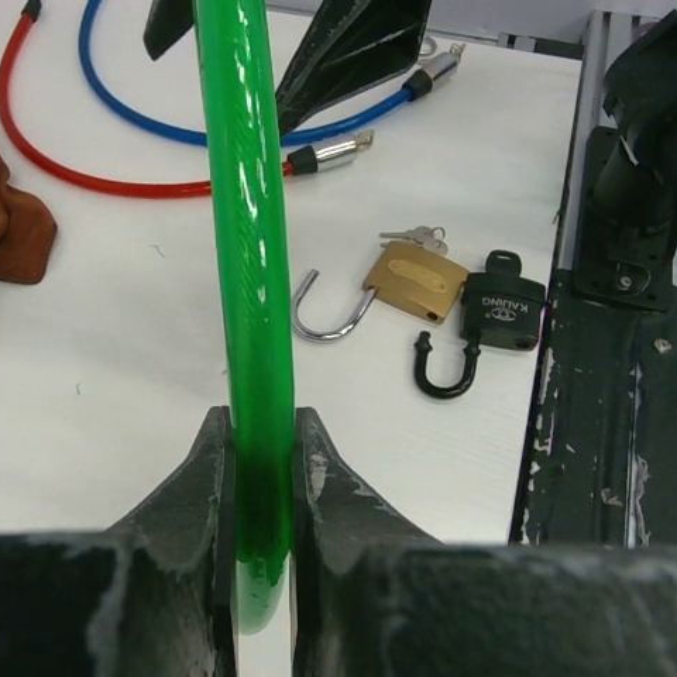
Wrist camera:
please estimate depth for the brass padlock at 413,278 461 mm
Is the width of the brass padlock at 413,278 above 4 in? No
